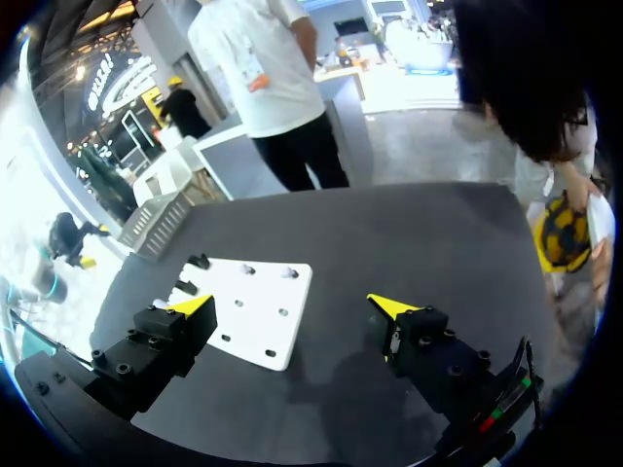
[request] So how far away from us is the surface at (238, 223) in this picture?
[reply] 452 millimeters.
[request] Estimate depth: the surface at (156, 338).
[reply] 54 millimeters.
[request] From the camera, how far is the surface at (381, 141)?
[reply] 1772 millimeters.
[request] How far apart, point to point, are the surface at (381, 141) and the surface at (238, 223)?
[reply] 1812 millimeters.
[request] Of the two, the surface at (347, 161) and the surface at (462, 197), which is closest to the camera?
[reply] The surface at (462, 197).
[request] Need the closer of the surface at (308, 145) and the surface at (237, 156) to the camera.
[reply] The surface at (308, 145).
